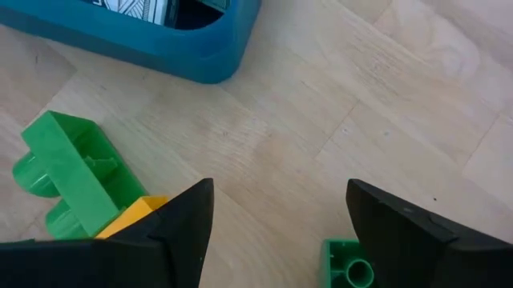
Prompt: Does the blue tray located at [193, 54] appear on the left or right relative to the tool tip? Tell me briefly.
Response: Left, that's it.

Prompt: Robot, how far up or down in your own frame do you need to shift to line up with the blue tray? Answer in a sentence.
Response: Jog 5.3 cm up.

Prompt: Robot self-check: advance 4 cm in gripper direction; still short of the blue tray? (Y/N)
Response: N

